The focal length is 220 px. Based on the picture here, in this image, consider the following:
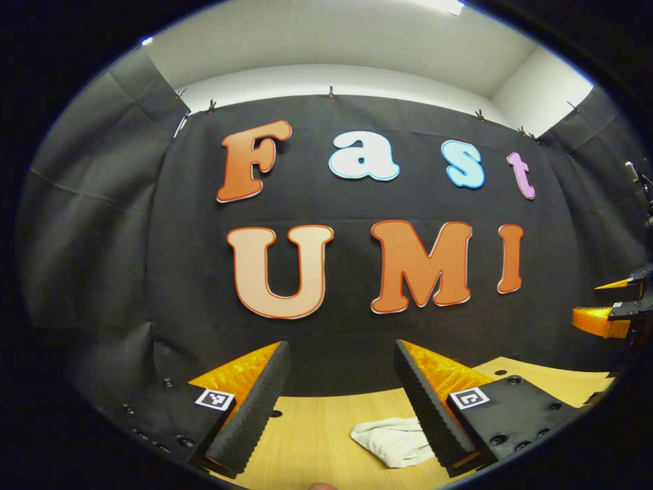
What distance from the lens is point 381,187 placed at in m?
0.29

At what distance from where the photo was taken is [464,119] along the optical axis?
0.974 feet

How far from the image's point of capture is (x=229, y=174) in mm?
304

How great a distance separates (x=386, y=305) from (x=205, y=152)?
0.42 m

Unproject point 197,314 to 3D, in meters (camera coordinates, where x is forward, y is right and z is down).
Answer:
(0.295, -0.213, 0.126)

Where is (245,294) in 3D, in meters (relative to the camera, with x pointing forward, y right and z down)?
(0.288, -0.116, 0.079)

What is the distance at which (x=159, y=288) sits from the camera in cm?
29.2

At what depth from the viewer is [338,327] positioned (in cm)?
28.5

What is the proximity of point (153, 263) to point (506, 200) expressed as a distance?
0.64m

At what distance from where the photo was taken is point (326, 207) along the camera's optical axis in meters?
0.29

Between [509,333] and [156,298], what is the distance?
26.24 inches

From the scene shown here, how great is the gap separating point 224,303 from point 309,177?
0.25m

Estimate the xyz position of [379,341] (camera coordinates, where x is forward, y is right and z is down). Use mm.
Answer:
(286, 76, 162)

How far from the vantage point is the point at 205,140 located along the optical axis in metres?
0.32

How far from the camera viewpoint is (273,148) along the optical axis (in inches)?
11.87

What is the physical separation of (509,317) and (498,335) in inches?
1.74

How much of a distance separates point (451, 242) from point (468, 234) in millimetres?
36

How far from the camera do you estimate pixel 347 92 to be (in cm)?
31.1
